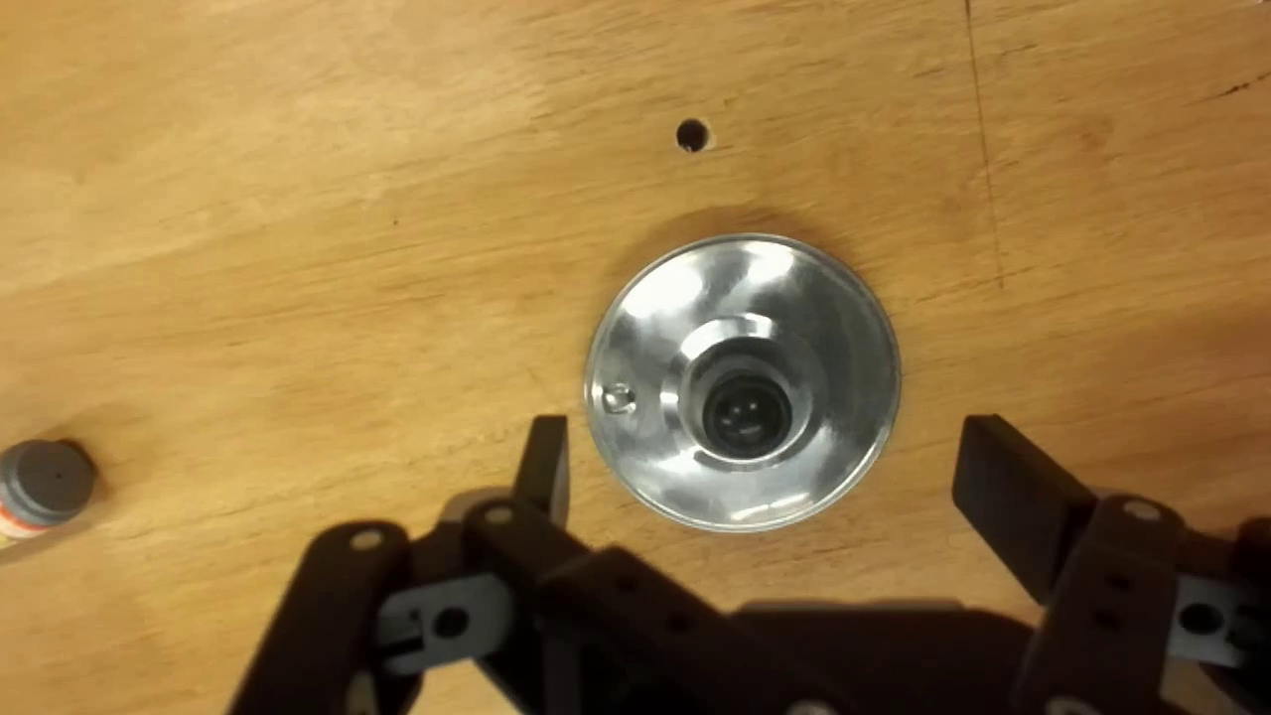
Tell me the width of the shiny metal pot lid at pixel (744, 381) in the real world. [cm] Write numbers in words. Nine centimetres
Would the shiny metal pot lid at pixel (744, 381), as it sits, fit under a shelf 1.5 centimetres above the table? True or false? False
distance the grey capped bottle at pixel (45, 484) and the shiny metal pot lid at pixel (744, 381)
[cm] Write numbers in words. Twenty-two centimetres
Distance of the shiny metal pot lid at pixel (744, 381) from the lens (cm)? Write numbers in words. Twenty-one centimetres
